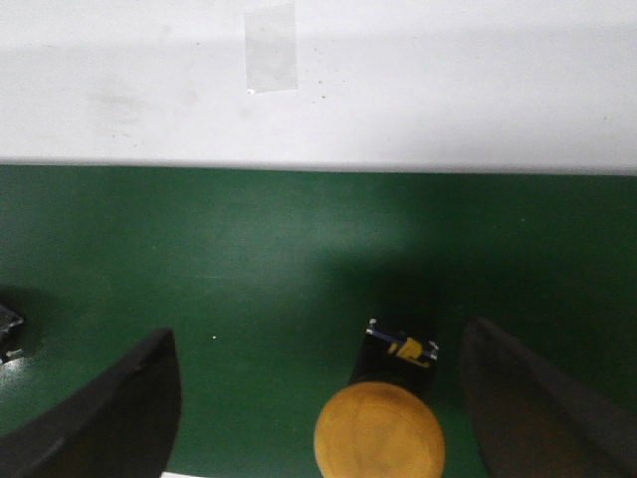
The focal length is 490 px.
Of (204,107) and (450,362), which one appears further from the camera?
(204,107)

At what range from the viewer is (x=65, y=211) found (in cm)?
24.5

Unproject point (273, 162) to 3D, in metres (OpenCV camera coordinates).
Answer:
(-0.024, -0.037, 0.284)

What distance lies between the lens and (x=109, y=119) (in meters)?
0.30

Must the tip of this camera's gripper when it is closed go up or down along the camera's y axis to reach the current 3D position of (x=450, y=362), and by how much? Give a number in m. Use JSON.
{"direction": "down", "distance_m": 0.026}

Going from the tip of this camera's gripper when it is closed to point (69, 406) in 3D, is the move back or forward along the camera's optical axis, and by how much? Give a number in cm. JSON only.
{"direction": "back", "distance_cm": 3.6}

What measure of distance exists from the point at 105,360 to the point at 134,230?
69 mm

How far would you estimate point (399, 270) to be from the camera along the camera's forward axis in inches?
8.38

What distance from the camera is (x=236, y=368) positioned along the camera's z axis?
0.23m

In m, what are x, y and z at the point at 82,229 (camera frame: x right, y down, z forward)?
(-0.115, 0.001, 0.244)

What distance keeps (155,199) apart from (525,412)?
192 mm

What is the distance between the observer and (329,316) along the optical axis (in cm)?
22.2

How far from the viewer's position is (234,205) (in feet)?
0.74

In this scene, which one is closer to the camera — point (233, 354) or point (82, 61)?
point (233, 354)

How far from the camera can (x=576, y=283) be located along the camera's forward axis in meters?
0.20

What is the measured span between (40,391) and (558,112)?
11.91 inches

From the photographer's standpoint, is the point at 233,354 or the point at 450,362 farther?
the point at 233,354

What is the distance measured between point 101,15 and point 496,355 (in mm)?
309

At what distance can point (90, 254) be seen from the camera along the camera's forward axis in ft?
0.80

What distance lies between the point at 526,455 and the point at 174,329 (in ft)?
0.61

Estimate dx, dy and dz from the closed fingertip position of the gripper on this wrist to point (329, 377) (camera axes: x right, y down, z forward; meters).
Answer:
(0.004, 0.037, 0.108)

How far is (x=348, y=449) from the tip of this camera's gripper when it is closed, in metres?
0.05

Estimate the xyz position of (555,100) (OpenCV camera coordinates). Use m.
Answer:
(0.122, -0.064, 0.250)

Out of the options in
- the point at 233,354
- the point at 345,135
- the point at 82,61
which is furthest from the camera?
the point at 82,61

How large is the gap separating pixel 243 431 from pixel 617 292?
6.83 inches

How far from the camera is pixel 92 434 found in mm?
74

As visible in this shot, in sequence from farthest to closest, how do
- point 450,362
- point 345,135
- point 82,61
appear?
point 82,61 → point 345,135 → point 450,362
